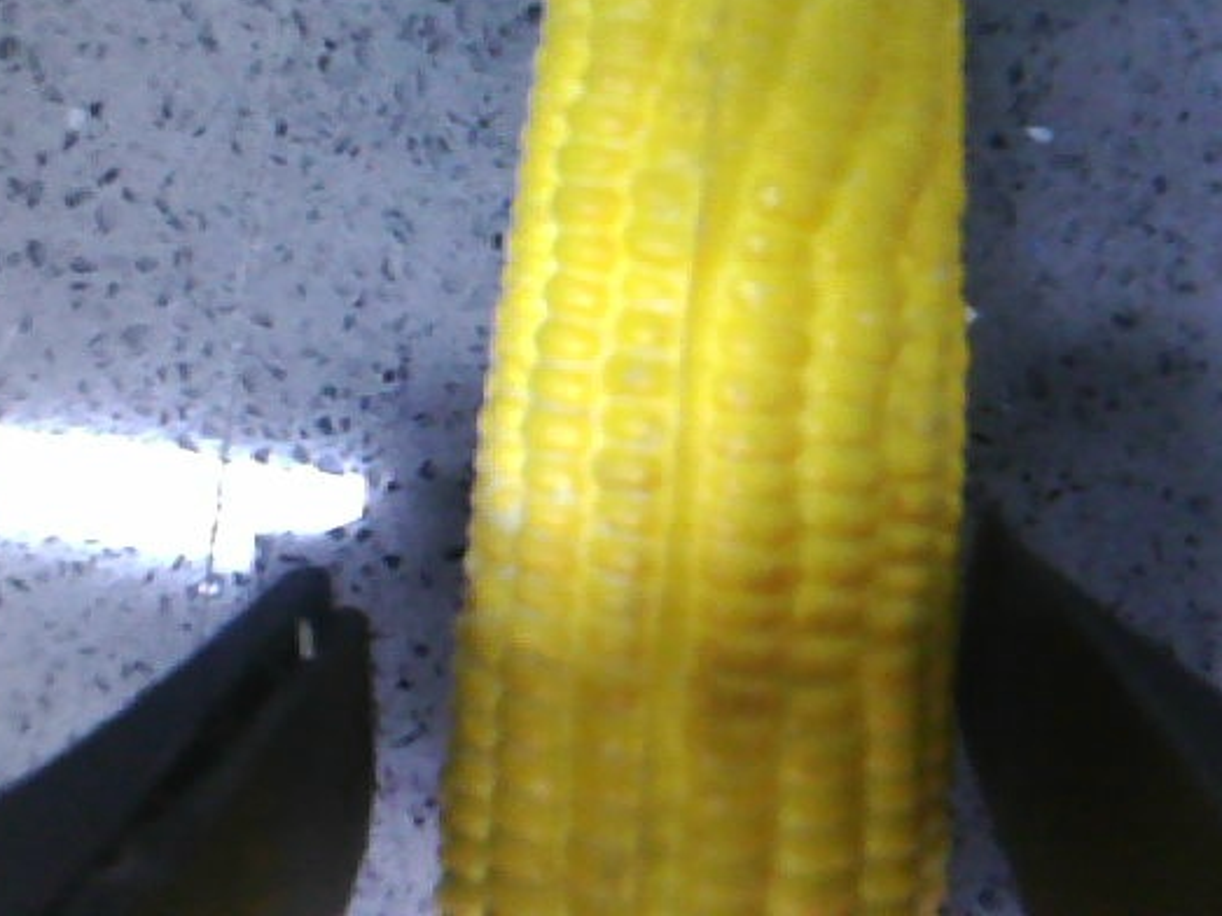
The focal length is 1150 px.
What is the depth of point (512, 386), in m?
0.110
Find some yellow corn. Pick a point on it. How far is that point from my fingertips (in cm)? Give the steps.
Where the fingertips would meet: at (664, 643), depth ≈ 11.7 cm
Yellow corn: at (706, 641), depth ≈ 10.1 cm
Ahead = object depth - fingertip depth = 10.1 - 11.7 = -1.6 cm
Right of the fingertips ≈ 0.3 cm
Down from the fingertips ≈ -0.5 cm
Distance = √(ahead² + right² + down²) = √((-1.6)² + 0.3² + (-0.5)²) = 1.7 cm
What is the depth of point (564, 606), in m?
0.104
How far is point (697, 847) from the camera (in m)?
0.100
